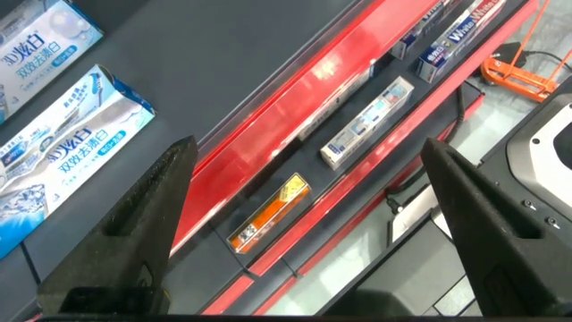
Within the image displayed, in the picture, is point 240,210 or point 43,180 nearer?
point 43,180

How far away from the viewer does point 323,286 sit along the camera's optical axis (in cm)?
101.3

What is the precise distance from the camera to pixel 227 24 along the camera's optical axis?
231mm

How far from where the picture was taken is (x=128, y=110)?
20.0cm

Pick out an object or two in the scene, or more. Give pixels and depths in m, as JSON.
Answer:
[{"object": "blue toothpaste boxes", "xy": [62, 142], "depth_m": 0.186}]

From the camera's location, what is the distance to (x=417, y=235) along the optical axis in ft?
1.031

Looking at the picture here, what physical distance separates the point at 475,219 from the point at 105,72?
216 mm

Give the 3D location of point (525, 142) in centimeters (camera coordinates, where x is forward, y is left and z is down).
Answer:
(33.4, -27.8, -2.5)

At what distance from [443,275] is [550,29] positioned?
1.389 m

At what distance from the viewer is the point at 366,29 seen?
219 mm

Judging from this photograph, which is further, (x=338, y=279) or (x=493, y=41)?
(x=338, y=279)

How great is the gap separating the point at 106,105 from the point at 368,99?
538mm

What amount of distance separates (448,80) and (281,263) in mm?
698

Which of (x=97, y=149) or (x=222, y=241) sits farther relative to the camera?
(x=222, y=241)

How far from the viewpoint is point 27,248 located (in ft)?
0.684

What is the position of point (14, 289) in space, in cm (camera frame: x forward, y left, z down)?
(20.0, 18.8, 8.7)

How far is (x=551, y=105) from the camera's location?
34.6 cm

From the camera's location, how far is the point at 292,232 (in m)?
0.595
